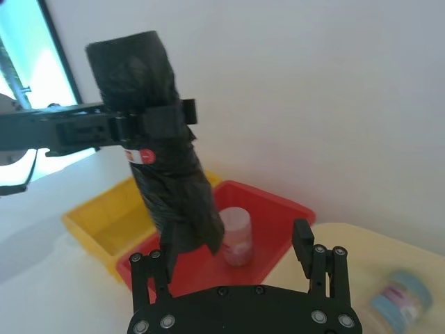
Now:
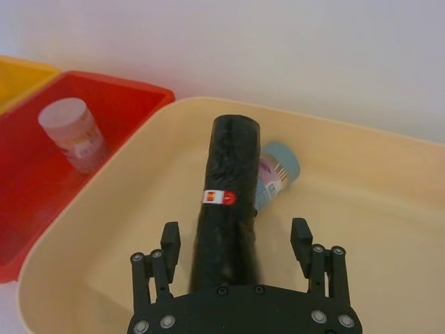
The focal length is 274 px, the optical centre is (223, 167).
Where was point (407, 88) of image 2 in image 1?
out of view
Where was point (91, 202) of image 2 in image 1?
hidden
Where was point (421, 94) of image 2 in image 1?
out of view
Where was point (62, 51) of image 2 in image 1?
[216, 160]
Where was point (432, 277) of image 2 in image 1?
out of view
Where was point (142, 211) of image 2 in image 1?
hidden
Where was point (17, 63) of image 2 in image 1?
hidden
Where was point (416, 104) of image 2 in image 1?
out of view
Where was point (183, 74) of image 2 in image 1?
[315, 193]
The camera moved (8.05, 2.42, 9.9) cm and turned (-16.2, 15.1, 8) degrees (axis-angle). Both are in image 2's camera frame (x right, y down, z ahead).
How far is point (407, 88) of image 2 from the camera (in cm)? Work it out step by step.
Same point in image 1: out of view, so can't triangulate
Depth by eye ≈ 27.0 cm
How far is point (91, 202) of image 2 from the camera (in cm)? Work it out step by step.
Same point in image 1: hidden, so can't triangulate
Depth by eye ≈ 22.2 cm
